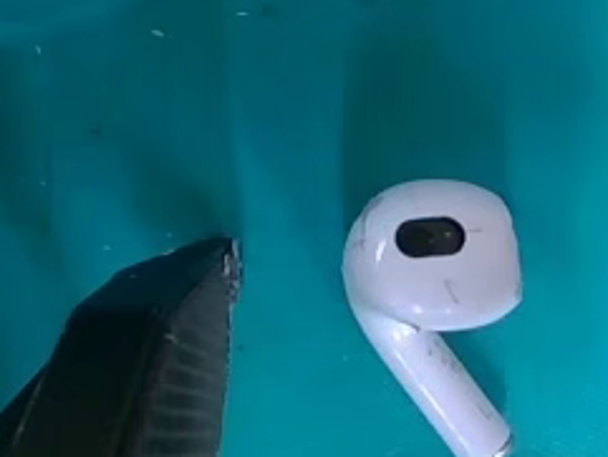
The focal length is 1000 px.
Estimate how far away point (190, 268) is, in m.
0.098
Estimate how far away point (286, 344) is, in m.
0.114
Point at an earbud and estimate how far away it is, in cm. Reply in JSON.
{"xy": [432, 251], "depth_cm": 9.8}
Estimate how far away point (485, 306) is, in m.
0.099
